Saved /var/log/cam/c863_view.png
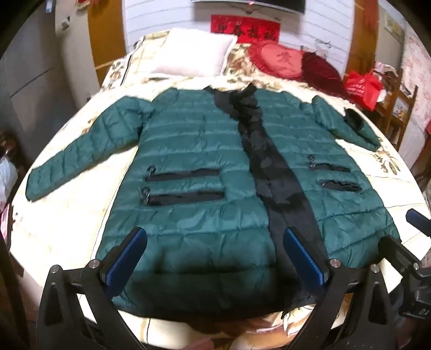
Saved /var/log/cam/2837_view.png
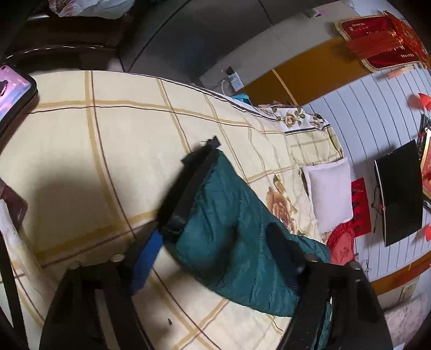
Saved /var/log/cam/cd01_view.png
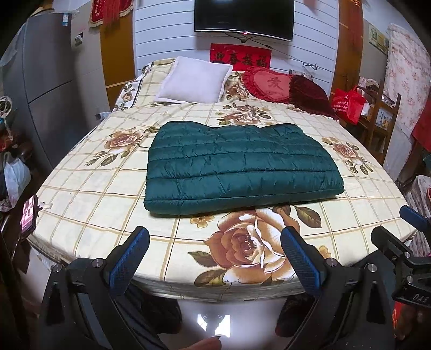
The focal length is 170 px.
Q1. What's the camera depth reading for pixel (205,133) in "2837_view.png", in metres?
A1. Close to 0.215 m.

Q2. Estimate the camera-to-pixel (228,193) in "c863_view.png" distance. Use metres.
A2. Looks like 0.205 m.

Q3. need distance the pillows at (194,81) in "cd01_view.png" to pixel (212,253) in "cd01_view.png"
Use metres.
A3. 0.922 m or so.

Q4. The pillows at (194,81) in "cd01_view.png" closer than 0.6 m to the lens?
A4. no

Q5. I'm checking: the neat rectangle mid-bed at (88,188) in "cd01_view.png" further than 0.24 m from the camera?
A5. yes

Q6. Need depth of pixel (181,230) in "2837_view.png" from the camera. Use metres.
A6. Estimated at 0.109 m.

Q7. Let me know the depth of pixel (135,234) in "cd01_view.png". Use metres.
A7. Depth: 0.092 m.

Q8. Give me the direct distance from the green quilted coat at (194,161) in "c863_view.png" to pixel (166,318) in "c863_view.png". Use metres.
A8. Estimated: 0.210 m.

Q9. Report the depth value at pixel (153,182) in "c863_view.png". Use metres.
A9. Around 0.224 m.

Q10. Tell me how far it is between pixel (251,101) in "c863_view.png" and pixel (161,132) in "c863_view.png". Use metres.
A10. About 0.252 m, straight-line.

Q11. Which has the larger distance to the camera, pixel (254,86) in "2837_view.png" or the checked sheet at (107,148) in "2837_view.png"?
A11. Looks like pixel (254,86) in "2837_view.png".

